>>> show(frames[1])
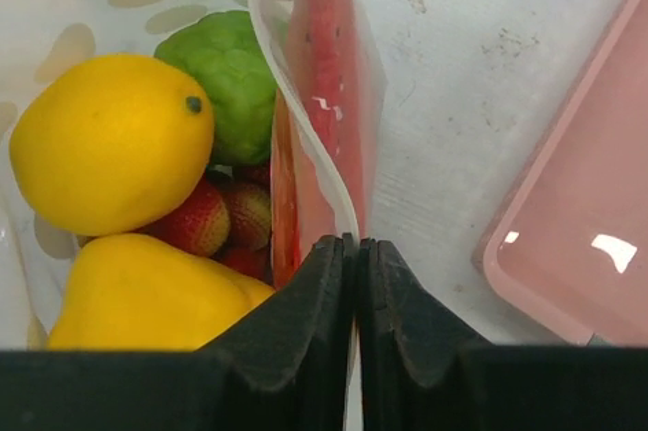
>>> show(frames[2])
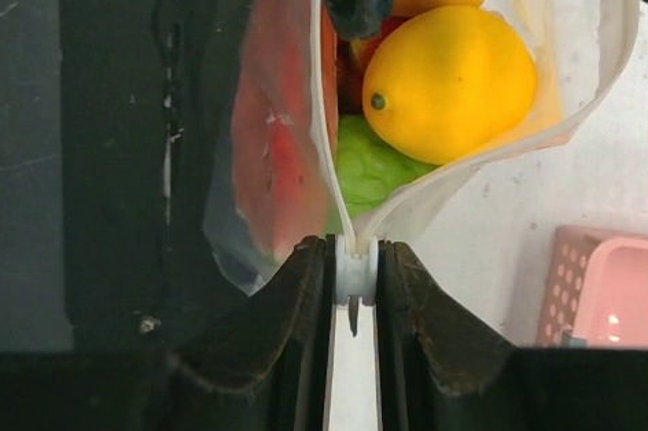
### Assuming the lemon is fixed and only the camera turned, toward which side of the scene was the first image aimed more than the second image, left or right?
right

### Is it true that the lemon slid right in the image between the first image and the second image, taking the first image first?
yes

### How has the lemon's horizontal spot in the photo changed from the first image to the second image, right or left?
right

